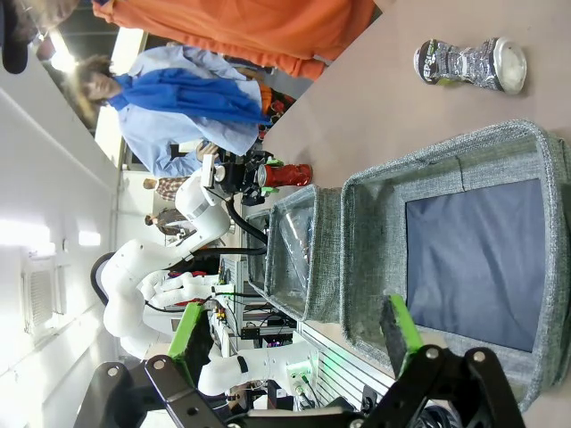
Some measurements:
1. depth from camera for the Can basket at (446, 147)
0.253 metres
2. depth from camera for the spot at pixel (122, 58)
4.711 metres
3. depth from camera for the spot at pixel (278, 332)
2.368 metres
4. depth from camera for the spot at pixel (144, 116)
1.178 metres
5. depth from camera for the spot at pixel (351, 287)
0.416 metres
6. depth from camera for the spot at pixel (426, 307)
0.363 metres
